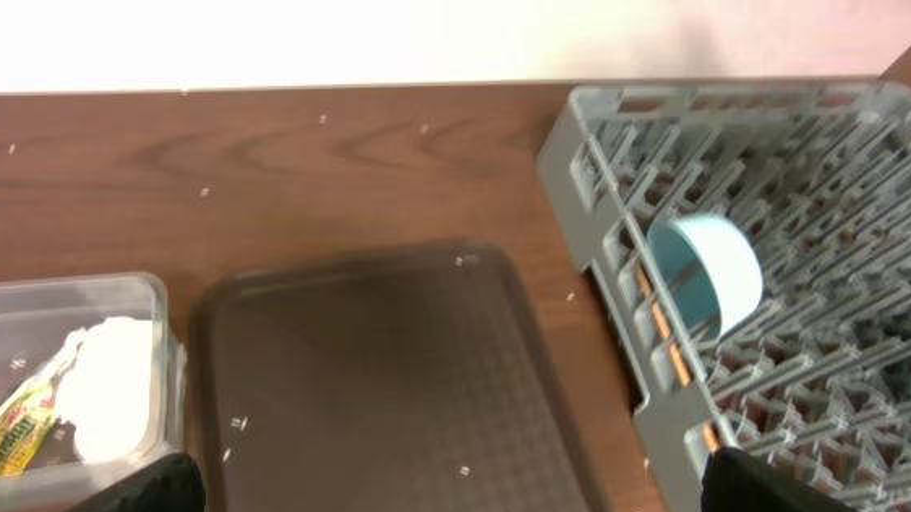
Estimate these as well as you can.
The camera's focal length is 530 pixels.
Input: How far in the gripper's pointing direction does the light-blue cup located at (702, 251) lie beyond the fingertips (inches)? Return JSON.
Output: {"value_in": 12.6}
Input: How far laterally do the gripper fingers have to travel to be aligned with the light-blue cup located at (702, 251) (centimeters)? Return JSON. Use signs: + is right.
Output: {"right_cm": 19.8}
